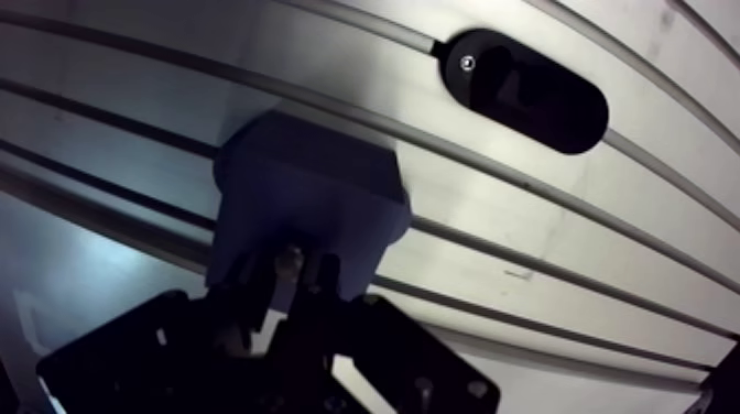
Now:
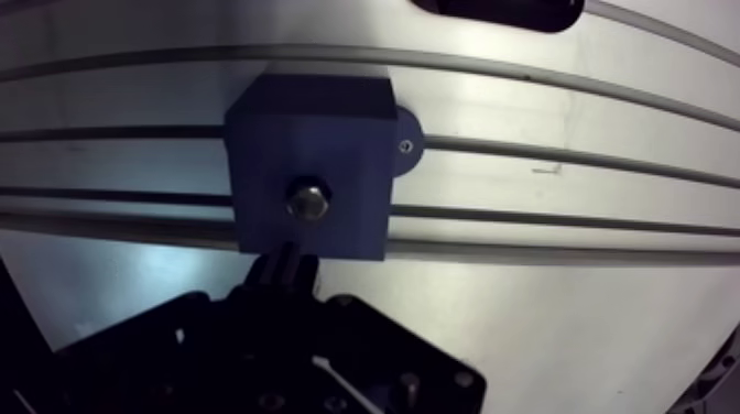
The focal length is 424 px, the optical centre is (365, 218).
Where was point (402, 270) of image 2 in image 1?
hidden
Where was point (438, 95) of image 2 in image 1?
[438, 181]
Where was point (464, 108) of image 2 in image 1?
[459, 199]
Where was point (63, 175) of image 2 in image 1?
[40, 141]
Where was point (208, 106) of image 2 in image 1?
[209, 123]
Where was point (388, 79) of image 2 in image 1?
[393, 153]
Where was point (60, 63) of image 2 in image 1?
[70, 26]
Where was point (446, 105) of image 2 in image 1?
[443, 192]
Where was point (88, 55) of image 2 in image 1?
[102, 29]
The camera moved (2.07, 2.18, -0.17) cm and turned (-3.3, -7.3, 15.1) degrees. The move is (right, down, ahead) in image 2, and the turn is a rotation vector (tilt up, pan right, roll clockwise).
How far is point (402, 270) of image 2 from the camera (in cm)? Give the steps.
Same point in image 1: hidden, so can't triangulate
Estimated depth ≈ 29.1 cm
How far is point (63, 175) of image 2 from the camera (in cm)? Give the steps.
Same point in image 1: (40, 141)
Lens distortion: too large to triangulate
Estimated depth ≈ 25.9 cm
